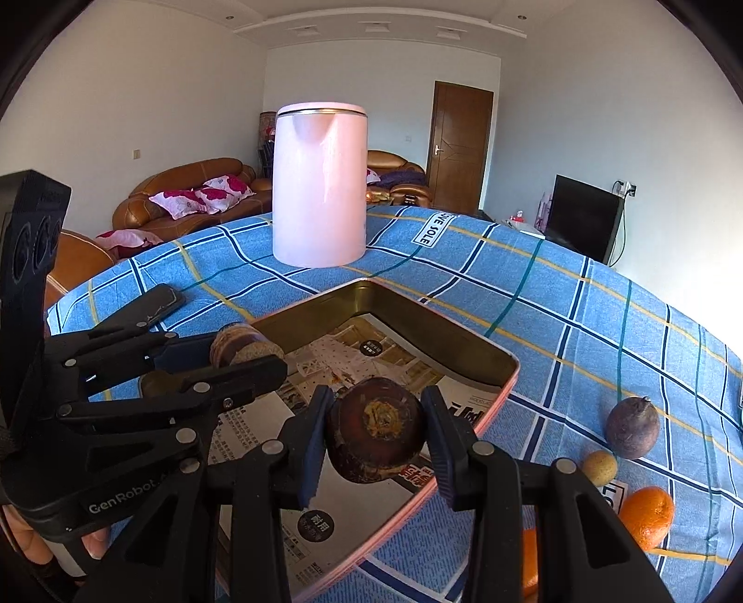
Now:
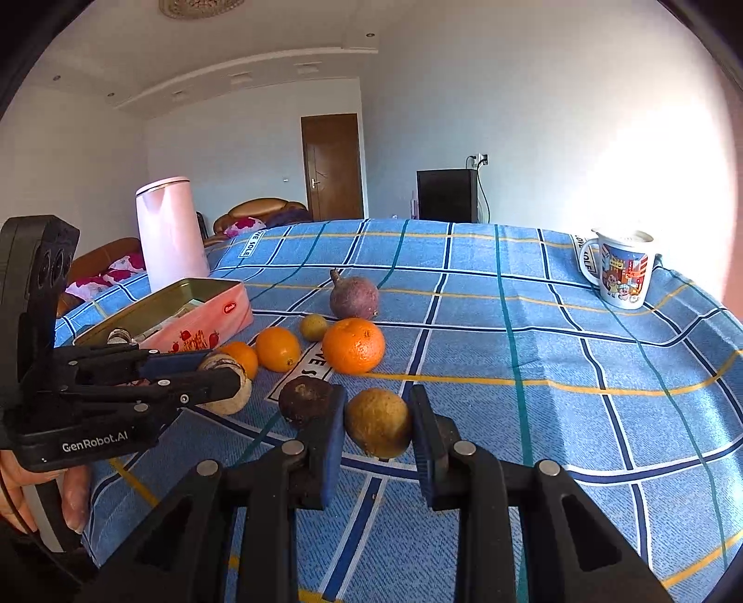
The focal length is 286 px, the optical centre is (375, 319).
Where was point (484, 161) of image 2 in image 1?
[631, 192]
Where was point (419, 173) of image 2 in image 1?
[559, 177]
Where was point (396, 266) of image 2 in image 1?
[623, 347]
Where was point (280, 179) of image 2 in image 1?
[402, 136]
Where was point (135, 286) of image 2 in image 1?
[248, 236]
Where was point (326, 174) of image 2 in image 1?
[451, 145]
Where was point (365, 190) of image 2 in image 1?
[487, 172]
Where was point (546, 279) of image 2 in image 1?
[719, 408]
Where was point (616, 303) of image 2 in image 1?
out of view
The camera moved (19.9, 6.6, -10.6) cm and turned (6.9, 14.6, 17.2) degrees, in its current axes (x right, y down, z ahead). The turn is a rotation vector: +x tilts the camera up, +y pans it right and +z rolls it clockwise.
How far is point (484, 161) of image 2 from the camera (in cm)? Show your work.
In image 1: (631, 192)
Lens distortion: too large to triangulate
Depth by eye ~ 146.7 cm
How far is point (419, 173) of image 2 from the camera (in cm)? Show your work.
In image 1: (559, 177)
Lens distortion: too large to triangulate
Depth by eye ~ 199.5 cm
